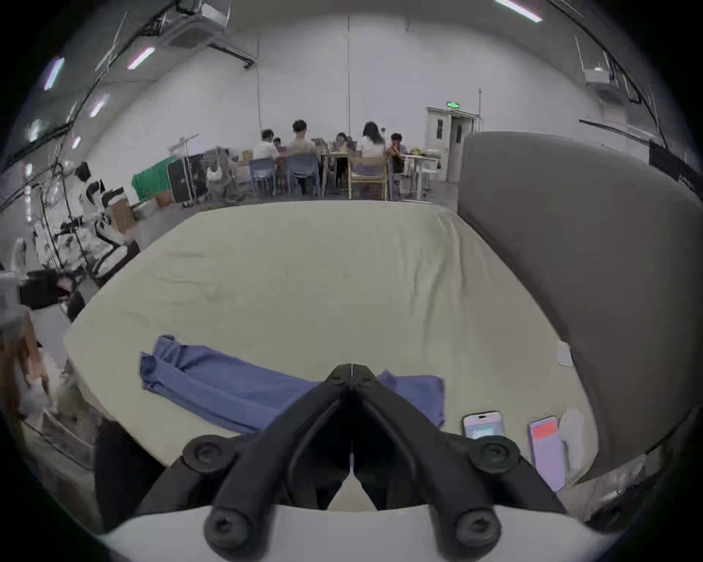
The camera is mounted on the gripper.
> Is the spot at (446, 193) at less than 200 cm from the camera? Write 1 for yes and 0 for no.
0
> Is the spot at (182, 186) at less than 900 cm from the camera? Write 1 for yes and 0 for no.
1
> Is the spot at (380, 219) at less than 42 cm from the camera? Write 1 for yes and 0 for no.
0
> Is the spot at (275, 263) at less than 51 cm from the camera? Write 1 for yes and 0 for no.
0
> Is the spot at (226, 333) at less than 20 cm from the camera? Write 1 for yes and 0 for no.
0
> Is the spot at (325, 262) at less than 200 cm from the camera? Write 1 for yes and 0 for no.
1
> What's the depth to the spot at (460, 330)?
About 43 cm
